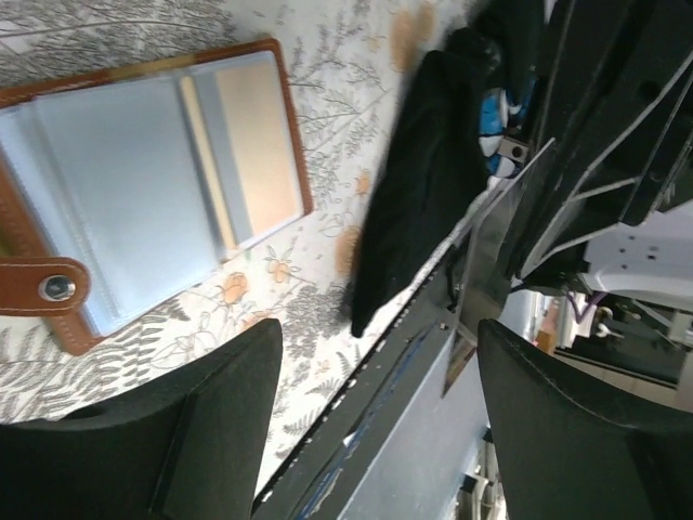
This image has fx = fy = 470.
The horizontal direction the beige-orange card located at [257, 141] must move in the image to reach the snap strap located at [18, 284] is left.
The vertical direction in the picture that takes the snap strap located at [18, 284] to the beige-orange card located at [257, 141] is up.
the depth move for the beige-orange card located at [257, 141] to reach the snap strap located at [18, 284], relative to the camera, is closer
